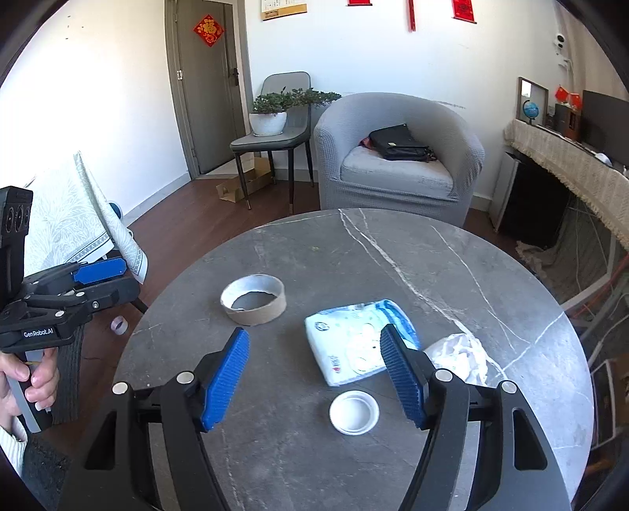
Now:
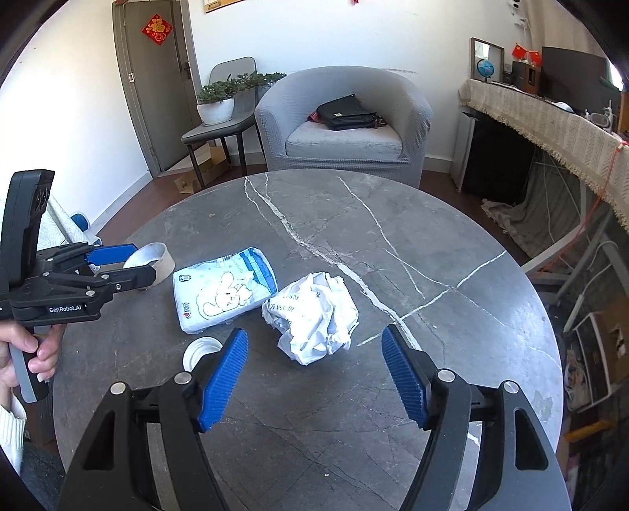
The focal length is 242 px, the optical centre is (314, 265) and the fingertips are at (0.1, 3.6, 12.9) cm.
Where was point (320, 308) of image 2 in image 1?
[469, 366]
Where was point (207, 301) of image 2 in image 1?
[357, 356]
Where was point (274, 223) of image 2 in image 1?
[389, 270]
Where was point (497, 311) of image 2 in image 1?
[559, 364]
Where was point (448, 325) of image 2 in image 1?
[531, 375]
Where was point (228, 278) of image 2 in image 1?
[368, 329]
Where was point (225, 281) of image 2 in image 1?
[366, 333]
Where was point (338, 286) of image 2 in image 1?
[478, 347]
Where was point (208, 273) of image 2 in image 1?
[344, 322]
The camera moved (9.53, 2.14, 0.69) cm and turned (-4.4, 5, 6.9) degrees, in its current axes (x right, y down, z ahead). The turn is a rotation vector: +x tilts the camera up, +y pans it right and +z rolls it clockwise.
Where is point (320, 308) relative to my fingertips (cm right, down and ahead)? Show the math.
In image 1: (469, 366)
Lens distortion: too large to triangulate
Depth by eye ≈ 13.1 cm
Right of the camera = (x - centre x) * depth / focal length = (320 - 314) * 13.1 / 242 = 0.3 cm
Down from the camera = (y - centre y) * depth / focal length = (308 - 265) * 13.1 / 242 = 2.3 cm
From the fingertips = (right, down, depth) - fingertips = (0.3, 2.3, 13.1) - (0.1, 3.6, 12.9) = (0.2, -1.3, 0.2) cm
Between the fingers? maybe
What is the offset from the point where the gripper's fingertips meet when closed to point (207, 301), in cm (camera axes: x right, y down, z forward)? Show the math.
In image 1: (357, 356)
Lens distortion: too large to triangulate
Depth by eye ≈ 15.3 cm
Right of the camera ≈ -7.3 cm
Down from the camera ≈ 2.5 cm
From the fingertips = (right, down, depth) - fingertips = (-7.3, 2.5, 15.3) - (0.1, 3.6, 12.9) = (-7.4, -1.1, 2.4) cm
Between the fingers? no
